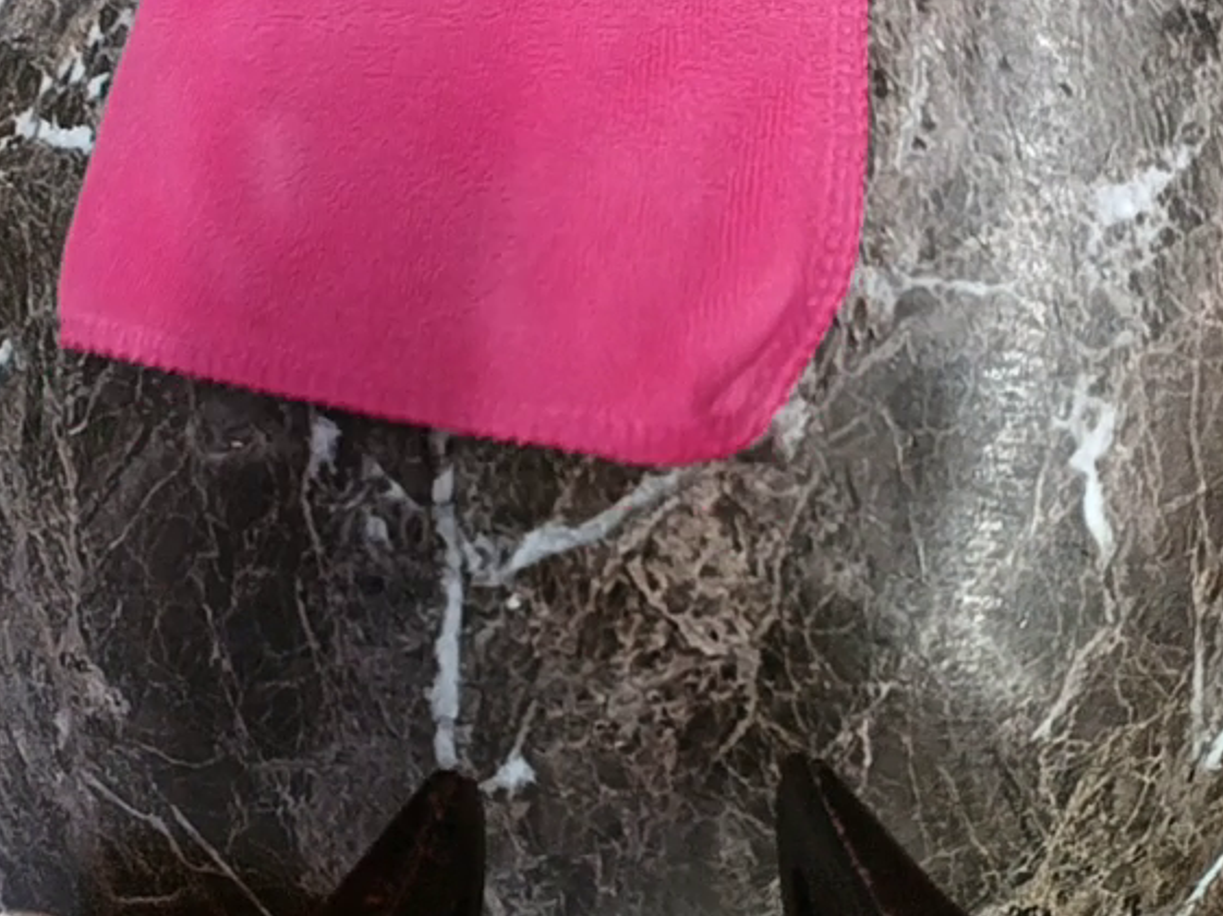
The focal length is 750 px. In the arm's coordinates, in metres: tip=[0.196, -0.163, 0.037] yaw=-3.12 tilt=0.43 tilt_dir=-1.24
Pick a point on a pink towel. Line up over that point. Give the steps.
Pink towel: at (474, 155)
Going straight down, the gripper lands at: (654, 713)
Offset right in the picture ≈ -0.027 m
Offset up in the picture ≈ 0.095 m
Picture right, in the arm's axes = (cos(yaw), sin(yaw)) = (cos(-3.12), sin(-3.12)) = (-1.000, -0.022)
Picture up, in the arm's axes = (-sin(yaw), cos(yaw)) = (0.022, -1.000)
Move = offset right · picture right + offset up · picture up = -0.027 · (-1.000, -0.022) + 0.095 · (0.022, -1.000) = (0.029, -0.094) m
Target = tip + move = (0.196, -0.163) + (0.029, -0.094) = (0.225, -0.257) m
Length of the move = √(0.029² + (-0.094)²) = 0.098 m
Already lined up (within 0.02 m)? 0.098 ≥ 0.02, so no
